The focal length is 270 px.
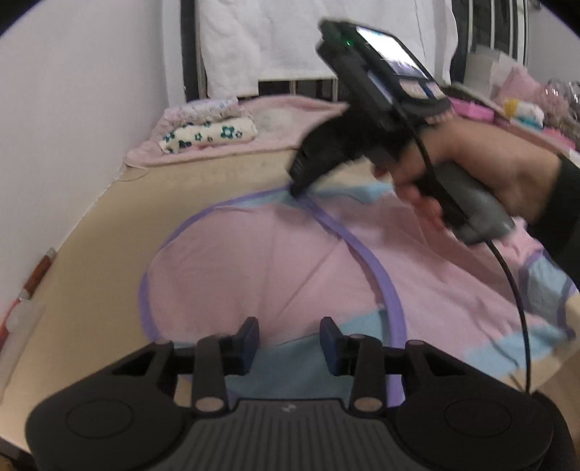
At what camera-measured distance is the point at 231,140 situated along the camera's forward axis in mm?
457

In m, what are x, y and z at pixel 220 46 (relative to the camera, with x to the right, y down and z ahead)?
(-0.177, -0.547, 0.501)

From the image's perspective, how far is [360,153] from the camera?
17.9 centimetres

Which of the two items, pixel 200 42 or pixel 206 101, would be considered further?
pixel 200 42

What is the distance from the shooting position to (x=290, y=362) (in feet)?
0.502

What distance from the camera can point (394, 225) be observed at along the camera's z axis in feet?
0.853

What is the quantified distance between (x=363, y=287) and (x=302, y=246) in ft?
0.223

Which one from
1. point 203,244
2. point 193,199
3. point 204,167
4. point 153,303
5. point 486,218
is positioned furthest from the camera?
point 204,167

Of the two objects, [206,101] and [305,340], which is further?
[206,101]

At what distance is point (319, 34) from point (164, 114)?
0.479m

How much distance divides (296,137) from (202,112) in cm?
18.8

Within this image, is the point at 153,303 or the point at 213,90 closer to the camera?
the point at 153,303

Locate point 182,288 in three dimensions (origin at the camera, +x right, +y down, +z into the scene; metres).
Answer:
(-0.089, 0.020, 0.209)

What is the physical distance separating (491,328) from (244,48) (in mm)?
744

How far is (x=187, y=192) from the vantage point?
1.162 feet

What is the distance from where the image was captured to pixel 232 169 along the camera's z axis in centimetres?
41.3

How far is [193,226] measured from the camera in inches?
10.62

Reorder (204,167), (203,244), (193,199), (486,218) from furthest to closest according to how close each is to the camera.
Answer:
(204,167)
(193,199)
(203,244)
(486,218)

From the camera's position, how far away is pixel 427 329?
6.88 inches

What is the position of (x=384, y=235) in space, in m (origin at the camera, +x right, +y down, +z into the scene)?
(0.089, -0.027, 0.249)

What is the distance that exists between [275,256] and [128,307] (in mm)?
135

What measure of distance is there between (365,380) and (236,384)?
9.8cm

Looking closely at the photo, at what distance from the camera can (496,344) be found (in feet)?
0.521
